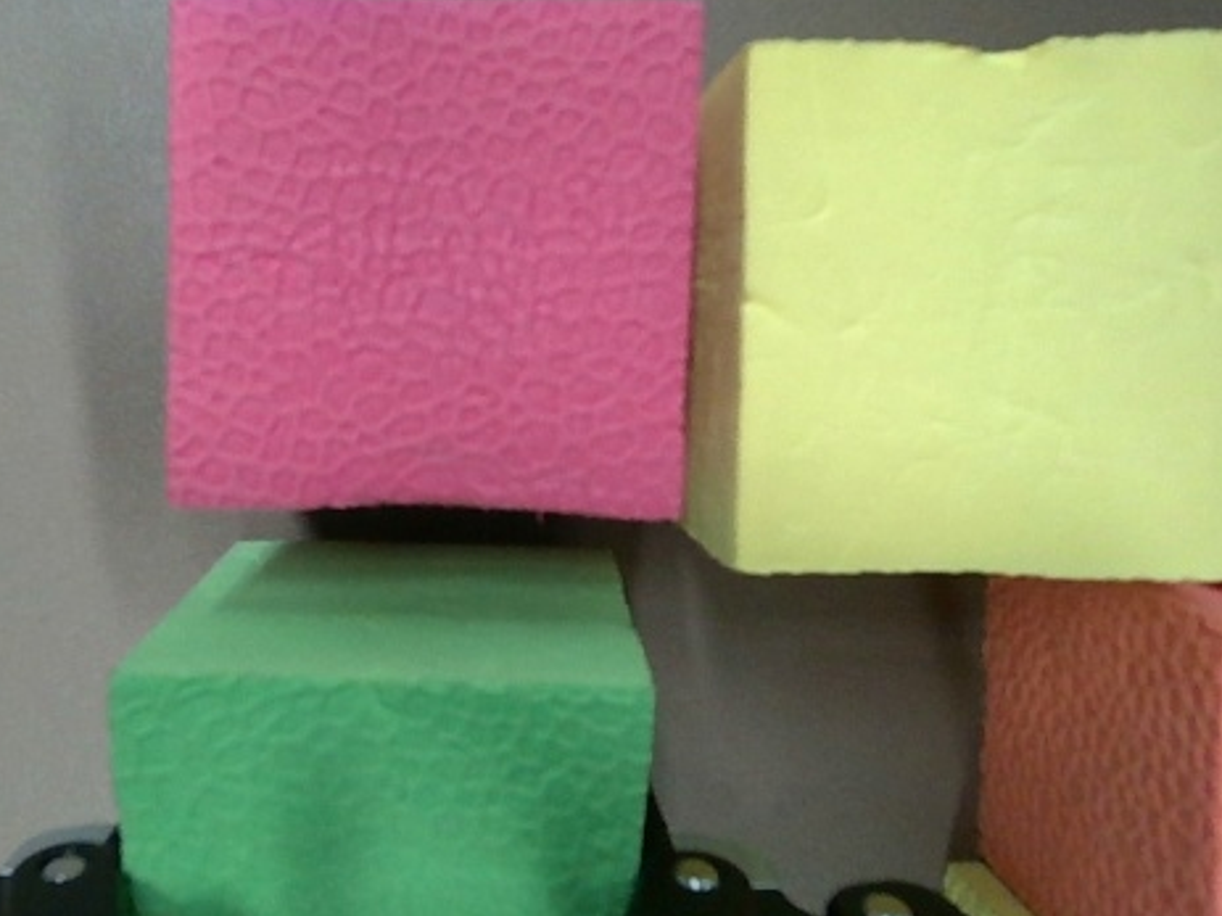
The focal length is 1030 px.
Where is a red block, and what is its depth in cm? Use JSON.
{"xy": [436, 260], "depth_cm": 11.7}
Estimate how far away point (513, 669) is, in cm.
11.0
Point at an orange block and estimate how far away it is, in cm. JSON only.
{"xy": [1154, 798], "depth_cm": 13.1}
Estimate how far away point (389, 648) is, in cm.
11.5
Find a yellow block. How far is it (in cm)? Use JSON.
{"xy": [980, 294], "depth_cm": 11.6}
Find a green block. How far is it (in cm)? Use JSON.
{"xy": [384, 798], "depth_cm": 10.9}
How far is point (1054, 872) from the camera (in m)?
0.154
